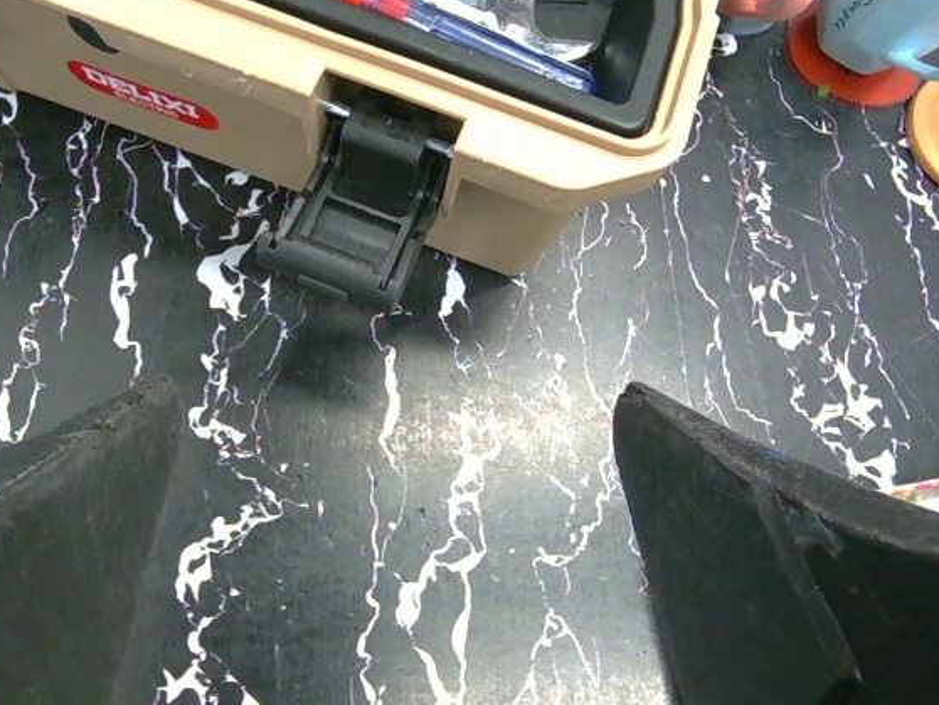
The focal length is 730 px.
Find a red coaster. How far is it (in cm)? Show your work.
Pixel: (884, 90)
Edges: (788, 36), (899, 102)
Span in the image = sqrt((899 - 788)**2 + (102 - 36)**2) = 129 px
Physical span ~ 8.0 cm
Depth = focal length * physical span / span in the image = 730 * 8.0 / 129 = 45.3 cm
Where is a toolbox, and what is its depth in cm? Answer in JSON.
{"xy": [433, 148], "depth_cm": 25.3}
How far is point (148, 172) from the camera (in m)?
0.411
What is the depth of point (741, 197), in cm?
42.9
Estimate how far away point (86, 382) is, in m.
0.376
